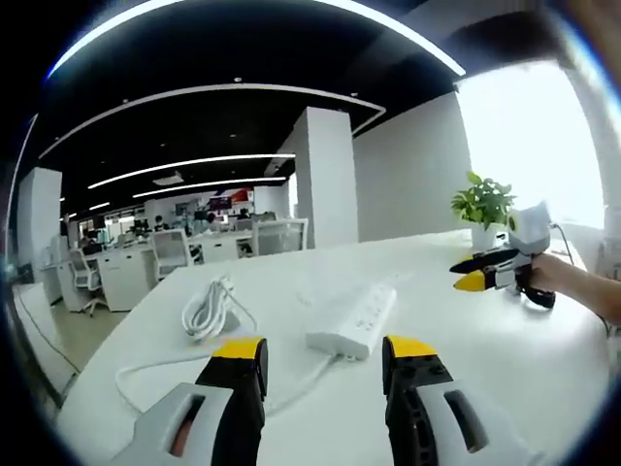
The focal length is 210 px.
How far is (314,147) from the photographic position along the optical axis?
8.665 ft

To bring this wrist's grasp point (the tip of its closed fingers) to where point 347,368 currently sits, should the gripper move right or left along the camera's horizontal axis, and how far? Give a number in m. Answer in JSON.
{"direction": "right", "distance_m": 0.037}

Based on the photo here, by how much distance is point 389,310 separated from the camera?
33.1 centimetres

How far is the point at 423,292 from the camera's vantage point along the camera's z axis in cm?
39.3

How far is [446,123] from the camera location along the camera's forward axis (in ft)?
6.214

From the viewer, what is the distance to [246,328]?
11.66 inches

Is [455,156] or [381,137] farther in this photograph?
[381,137]

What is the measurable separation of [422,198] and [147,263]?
3.564 meters

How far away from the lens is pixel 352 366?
210 mm

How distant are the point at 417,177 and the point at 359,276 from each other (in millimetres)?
2573

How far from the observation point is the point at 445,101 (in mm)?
1784

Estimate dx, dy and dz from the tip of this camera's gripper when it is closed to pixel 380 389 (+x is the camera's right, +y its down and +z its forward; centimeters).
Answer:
(6.7, 10.5, 4.1)

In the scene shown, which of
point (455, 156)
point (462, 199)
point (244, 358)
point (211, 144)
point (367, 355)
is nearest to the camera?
point (244, 358)

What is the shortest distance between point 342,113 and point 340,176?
1066 millimetres

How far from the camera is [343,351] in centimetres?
23.1

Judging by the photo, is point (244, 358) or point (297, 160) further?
point (297, 160)

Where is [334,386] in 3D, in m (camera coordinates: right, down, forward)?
(0.016, 0.156, 0.179)

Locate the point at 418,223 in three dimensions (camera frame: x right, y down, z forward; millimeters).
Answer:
(1418, -254, 2655)

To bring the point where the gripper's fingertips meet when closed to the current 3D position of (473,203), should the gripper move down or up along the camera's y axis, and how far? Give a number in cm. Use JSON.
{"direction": "up", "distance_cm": 22.8}

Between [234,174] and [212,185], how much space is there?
0.684 m

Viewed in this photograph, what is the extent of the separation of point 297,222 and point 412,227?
1.941 meters

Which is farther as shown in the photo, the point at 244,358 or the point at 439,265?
the point at 439,265

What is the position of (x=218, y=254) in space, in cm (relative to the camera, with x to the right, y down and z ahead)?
(-107.2, 14.1, 200.1)

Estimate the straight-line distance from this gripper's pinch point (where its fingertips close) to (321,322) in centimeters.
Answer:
21.6

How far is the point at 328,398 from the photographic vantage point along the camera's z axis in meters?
0.162

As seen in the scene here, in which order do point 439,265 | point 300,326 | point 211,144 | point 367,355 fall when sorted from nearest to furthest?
point 367,355 < point 300,326 < point 439,265 < point 211,144

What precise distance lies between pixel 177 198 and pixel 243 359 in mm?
5873
